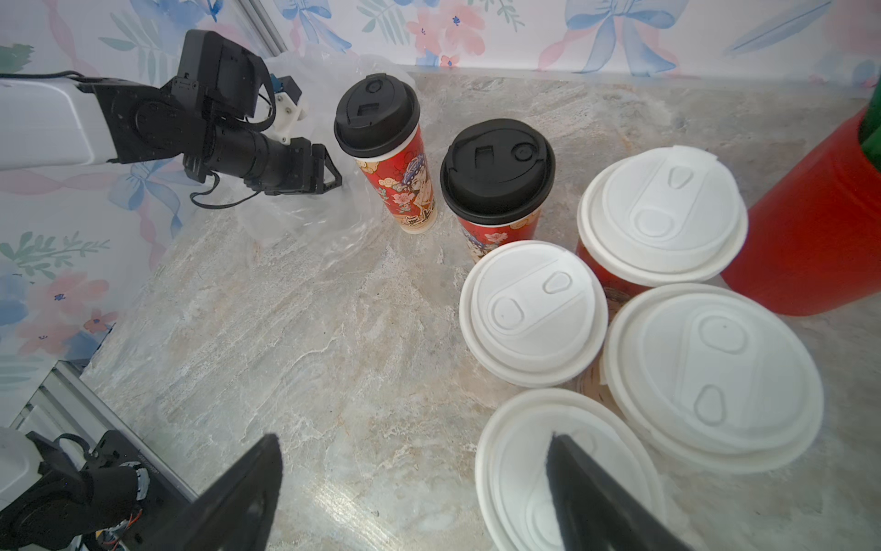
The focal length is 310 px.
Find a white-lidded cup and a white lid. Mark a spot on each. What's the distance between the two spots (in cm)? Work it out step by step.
White-lidded cup: at (711, 373), depth ≈ 15.1 cm
White lid: at (533, 311), depth ≈ 18.6 cm
Gap in the image plane ≈ 7.9 cm
Depth gap = 18.6 - 15.1 = 3.5 cm
Straight-line distance = √(gap in the image plane² + depth gap²) = √(7.9² + 3.5²) = 8.6 cm
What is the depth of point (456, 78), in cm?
55.5
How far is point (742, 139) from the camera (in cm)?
37.9
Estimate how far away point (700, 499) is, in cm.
26.8
